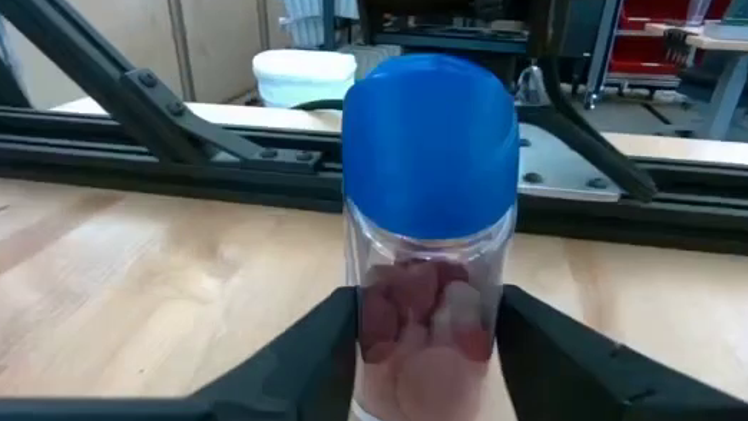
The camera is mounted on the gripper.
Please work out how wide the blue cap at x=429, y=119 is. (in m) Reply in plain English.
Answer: The width of the blue cap at x=429, y=119 is 0.033 m.
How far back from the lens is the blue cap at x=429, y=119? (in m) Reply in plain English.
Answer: Relative to the camera, the blue cap at x=429, y=119 sits at a depth of 0.081 m.
